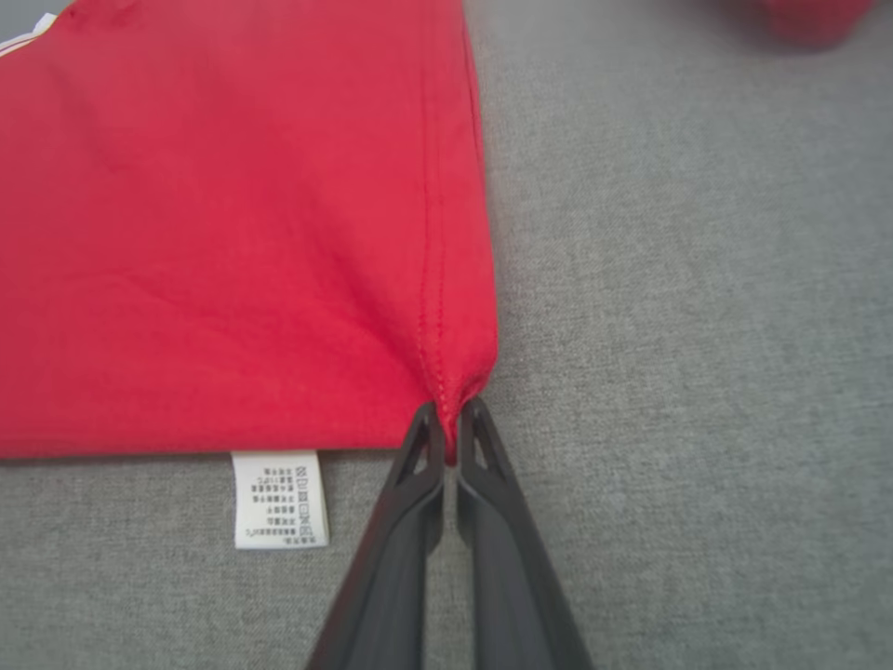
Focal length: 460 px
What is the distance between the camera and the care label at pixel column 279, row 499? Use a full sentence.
Along the camera's viewing axis, the care label at pixel column 279, row 499 is 12 centimeters out.
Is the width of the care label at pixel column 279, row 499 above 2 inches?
No
